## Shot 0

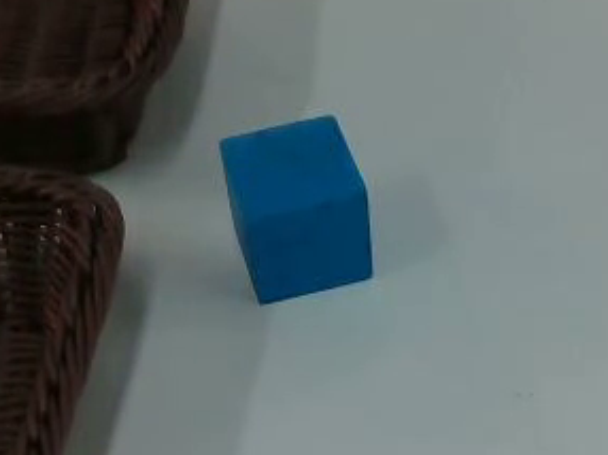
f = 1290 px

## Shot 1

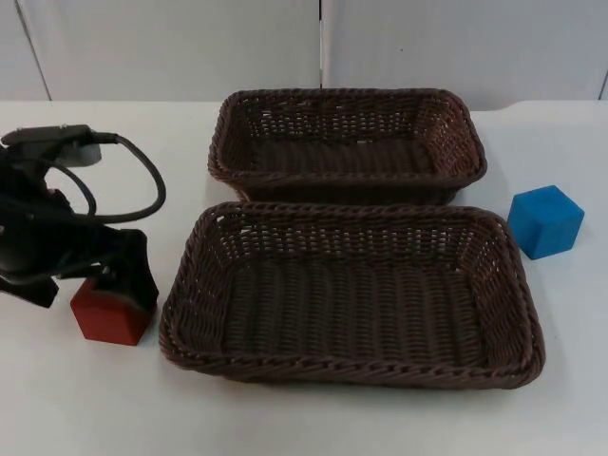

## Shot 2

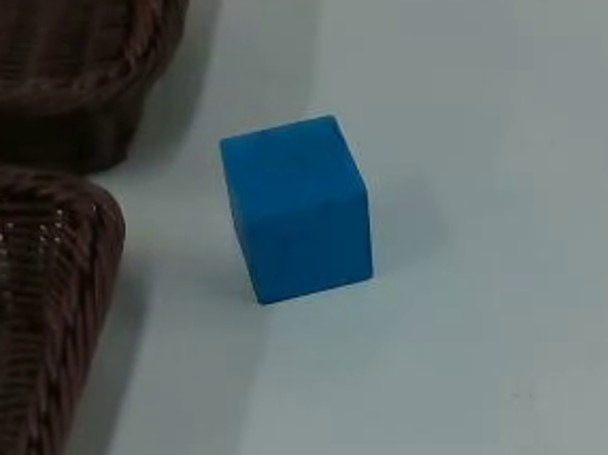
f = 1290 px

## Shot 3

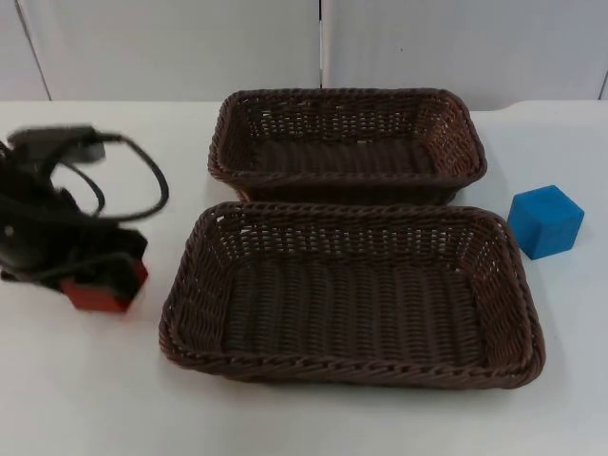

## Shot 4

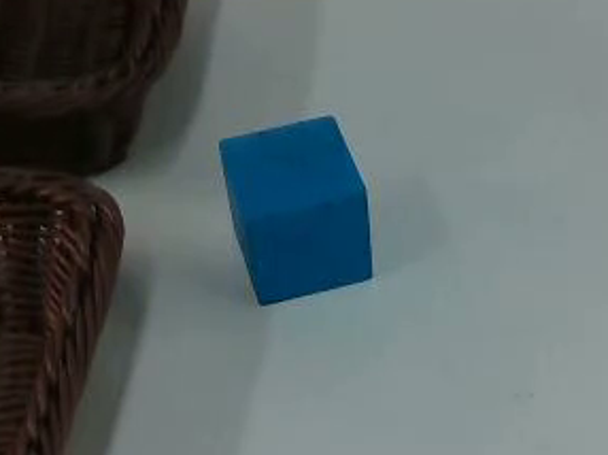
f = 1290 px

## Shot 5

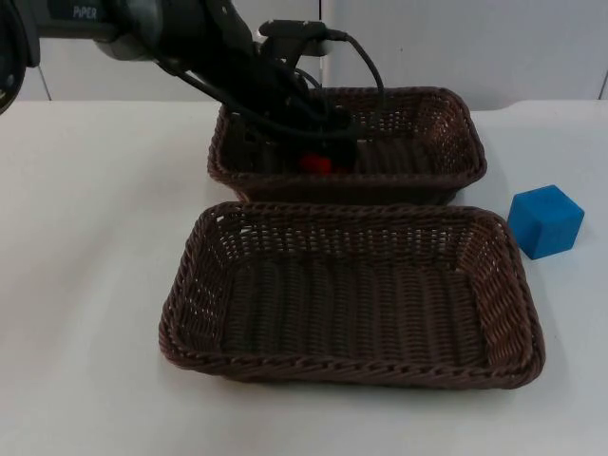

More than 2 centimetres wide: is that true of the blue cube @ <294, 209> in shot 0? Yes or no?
yes
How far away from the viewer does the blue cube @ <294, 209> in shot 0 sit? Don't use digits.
forty-nine centimetres
